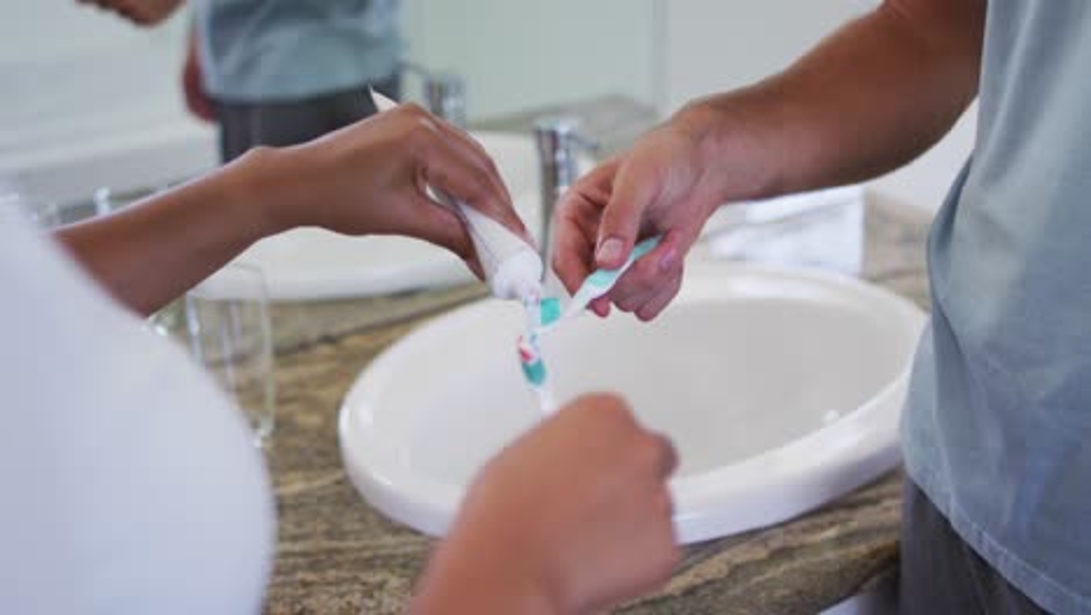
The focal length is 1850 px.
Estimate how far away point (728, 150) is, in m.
1.142
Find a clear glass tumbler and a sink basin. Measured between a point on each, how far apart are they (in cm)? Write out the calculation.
Clear glass tumbler: pixel (236, 341), depth ≈ 138.8 cm
Sink basin: pixel (686, 376), depth ≈ 142.5 cm
Gap in the image plane ≈ 34.2 cm
Depth gap = 142.5 - 138.8 = 3.7 cm
Distance = √(gap in the image plane² + depth gap²) = √(34.2² + 3.7²) = 34.4 cm
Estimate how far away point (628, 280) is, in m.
1.112
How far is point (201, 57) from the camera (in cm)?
153.1
